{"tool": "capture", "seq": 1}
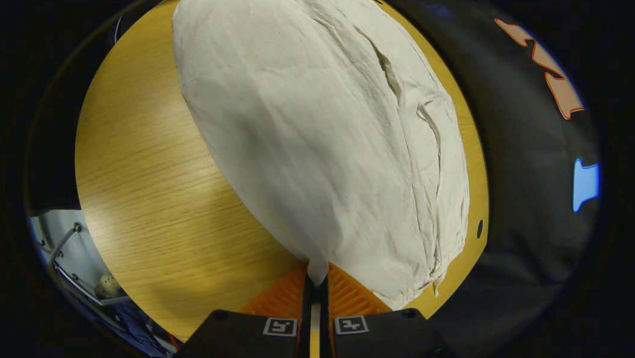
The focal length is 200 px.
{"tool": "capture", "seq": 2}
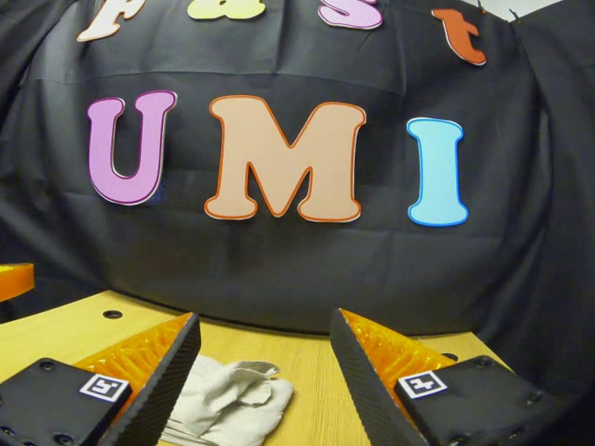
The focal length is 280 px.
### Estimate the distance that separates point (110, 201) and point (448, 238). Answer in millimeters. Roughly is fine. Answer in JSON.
{"answer_mm": 871}

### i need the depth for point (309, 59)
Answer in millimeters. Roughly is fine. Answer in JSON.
{"answer_mm": 534}

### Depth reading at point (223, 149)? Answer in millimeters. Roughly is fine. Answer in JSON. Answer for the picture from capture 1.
{"answer_mm": 106}

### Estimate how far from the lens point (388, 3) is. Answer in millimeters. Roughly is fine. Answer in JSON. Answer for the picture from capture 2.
{"answer_mm": 505}

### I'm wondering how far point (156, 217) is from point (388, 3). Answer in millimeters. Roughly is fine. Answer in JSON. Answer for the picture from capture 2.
{"answer_mm": 924}

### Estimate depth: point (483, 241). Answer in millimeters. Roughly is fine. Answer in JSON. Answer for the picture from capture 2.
{"answer_mm": 614}

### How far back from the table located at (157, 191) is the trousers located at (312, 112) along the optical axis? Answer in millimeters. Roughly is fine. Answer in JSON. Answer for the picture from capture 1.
{"answer_mm": 42}

